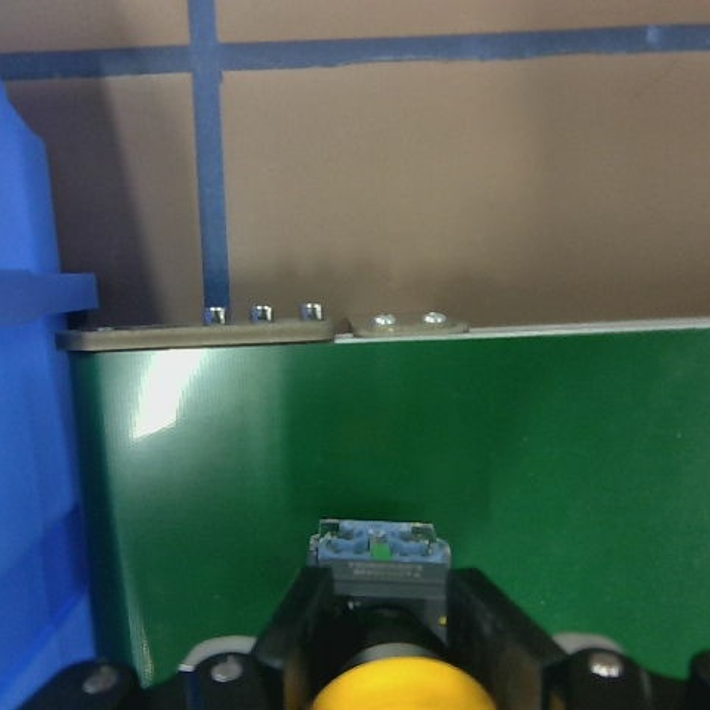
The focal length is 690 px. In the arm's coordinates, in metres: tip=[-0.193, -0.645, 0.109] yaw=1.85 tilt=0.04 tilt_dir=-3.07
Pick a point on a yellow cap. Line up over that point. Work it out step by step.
Yellow cap: at (394, 684)
Spot straight below the gripper: (387, 603)
Offset right in the picture ~ -0.002 m
Offset up in the picture ~ 0.006 m, ignoring height (the point only appears below the landing spot because of the viewpoint)
Picture right, in the arm's axes = (cos(yaw), sin(yaw)) = (cos(1.85), sin(1.85)) = (-0.276, 0.961)
Picture up, in the arm's axes = (-sin(yaw), cos(yaw)) = (-0.961, -0.276)
Move = offset right * picture right + offset up * picture up = -0.002 * (-0.276, 0.961) + 0.006 * (-0.961, -0.276) = (-0.005, -0.004) m
New position = tip + move = (-0.193, -0.645) + (-0.005, -0.004) = (-0.198, -0.649) m
Distance to move = sqrt((-0.005)**2 + (-0.004)**2) = 0.006 m
Already lined up (within 0.02 m)? 0.006 < 0.02, so yes
